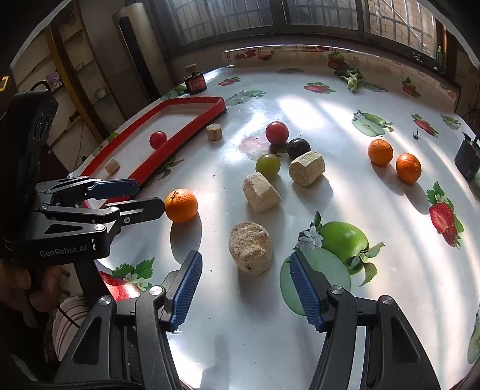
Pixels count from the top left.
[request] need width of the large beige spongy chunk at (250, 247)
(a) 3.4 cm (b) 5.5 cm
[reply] a
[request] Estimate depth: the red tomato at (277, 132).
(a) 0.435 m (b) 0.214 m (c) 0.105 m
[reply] b
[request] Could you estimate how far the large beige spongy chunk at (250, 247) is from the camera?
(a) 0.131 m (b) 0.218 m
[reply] a
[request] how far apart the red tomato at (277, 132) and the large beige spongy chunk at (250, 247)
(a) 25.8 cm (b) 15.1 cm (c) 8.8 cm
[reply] b
